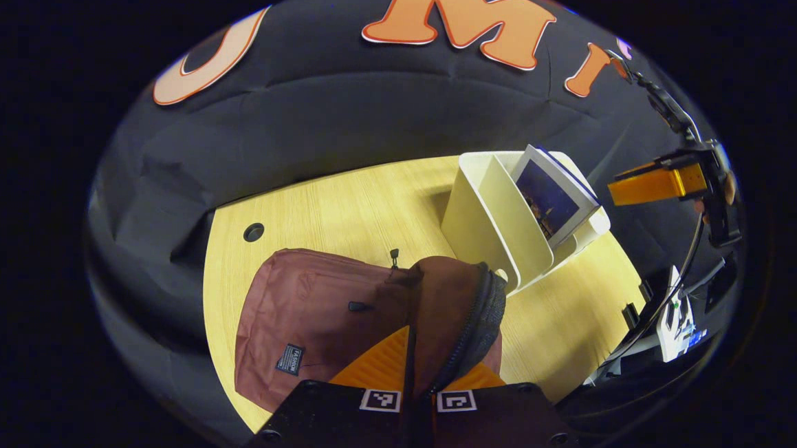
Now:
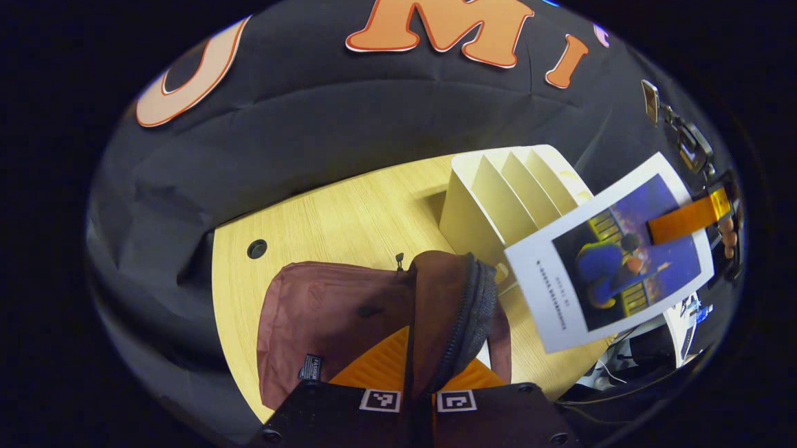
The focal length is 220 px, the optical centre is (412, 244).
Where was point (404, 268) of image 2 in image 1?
[401, 266]
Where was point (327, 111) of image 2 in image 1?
[338, 99]
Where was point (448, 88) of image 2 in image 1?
[464, 86]
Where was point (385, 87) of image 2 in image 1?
[399, 79]
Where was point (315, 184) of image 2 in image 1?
[320, 173]
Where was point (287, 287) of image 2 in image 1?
[276, 272]
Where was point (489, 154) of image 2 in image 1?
[500, 155]
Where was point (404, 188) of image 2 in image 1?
[409, 184]
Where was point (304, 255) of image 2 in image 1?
[300, 243]
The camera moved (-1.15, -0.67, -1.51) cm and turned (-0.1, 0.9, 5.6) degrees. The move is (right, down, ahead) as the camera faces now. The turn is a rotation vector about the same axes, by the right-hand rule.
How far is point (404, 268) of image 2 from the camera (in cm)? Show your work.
Match in image 1: (401, 266)
Lens distortion: small
With the camera's turn undone = (401, 266) rotated by (0.1, -0.9, -5.6) degrees = (400, 267)
Disparity in x = 400 - 404 = -4 px, too small to triangulate
Depth by eye ≈ 43.7 cm
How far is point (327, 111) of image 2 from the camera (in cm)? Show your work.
Match in image 1: (338, 99)
Lens distortion: too large to triangulate
Depth by eye ≈ 30.5 cm
